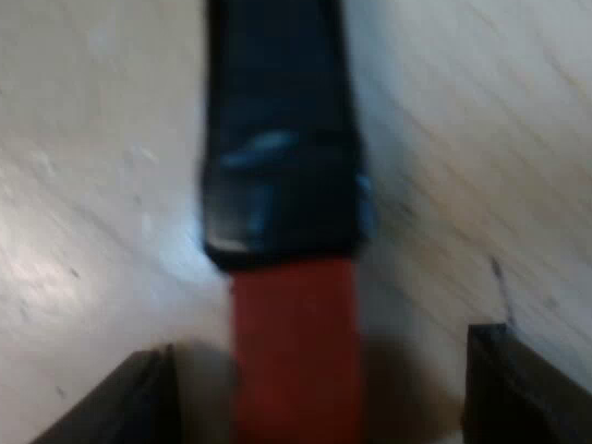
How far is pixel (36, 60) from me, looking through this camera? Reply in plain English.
The camera is separated from pixel (36, 60) by 12.2 centimetres.
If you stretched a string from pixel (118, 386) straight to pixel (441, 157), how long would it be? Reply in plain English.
A straight line from pixel (118, 386) to pixel (441, 157) would be 6.9 centimetres long.
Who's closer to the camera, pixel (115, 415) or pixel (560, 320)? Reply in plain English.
Between pixel (115, 415) and pixel (560, 320), the one closer to the camera is pixel (115, 415).
